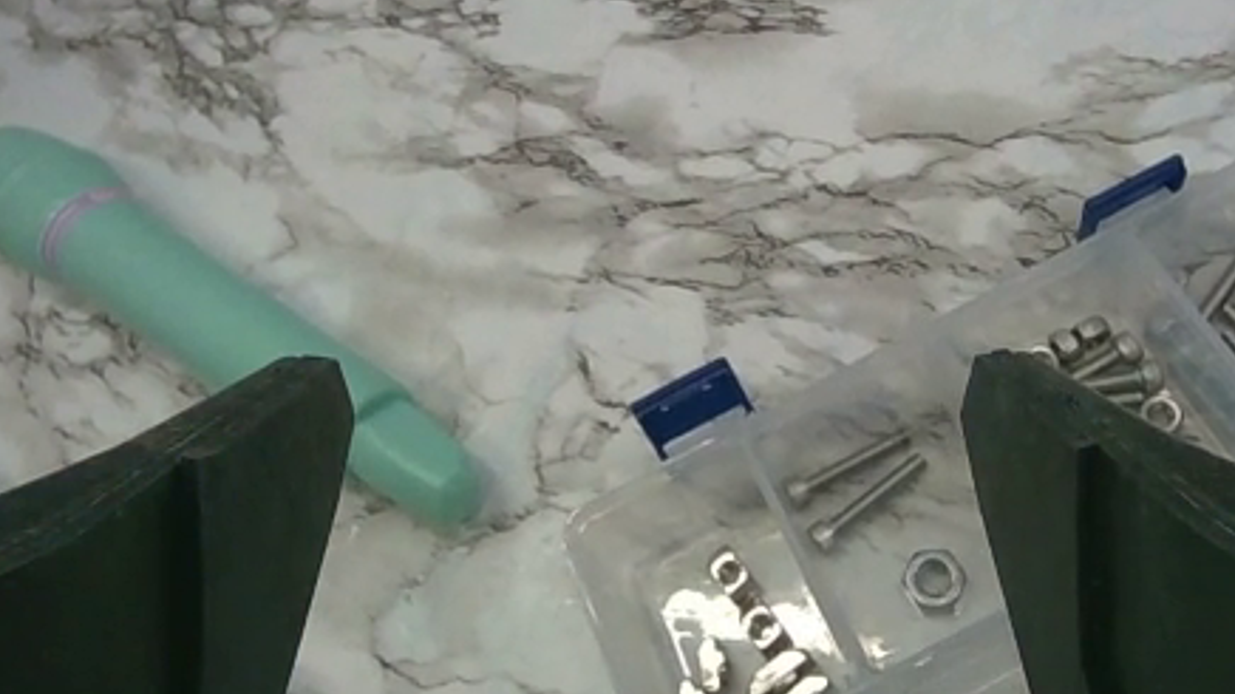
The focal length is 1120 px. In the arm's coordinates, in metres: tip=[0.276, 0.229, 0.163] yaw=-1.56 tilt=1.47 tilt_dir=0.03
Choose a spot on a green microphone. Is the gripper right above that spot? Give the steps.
Green microphone: pixel (46, 196)
Going straight down, the gripper lands at: (828, 648)
Gap right in the picture ~ -0.239 m
Gap up in the picture ~ 0.150 m
Picture right, in the arm's axes = (cos(yaw), sin(yaw)) = (cos(-1.56), sin(-1.56)) = (0.011, -1.000)
Picture up, in the arm's axes = (-sin(yaw), cos(yaw)) = (1.000, 0.011)
Move = gap right * picture right + gap up * picture up = -0.239 * (0.011, -1.000) + 0.150 * (1.000, 0.011) = (0.147, 0.241) m
New position = tip + move = (0.276, 0.229) + (0.147, 0.241) = (0.423, 0.470) m
Distance to move = sqrt(0.147**2 + 0.241**2) = 0.282 m
Lined up (within 0.02 m)? 0.282 >= 0.02, so no
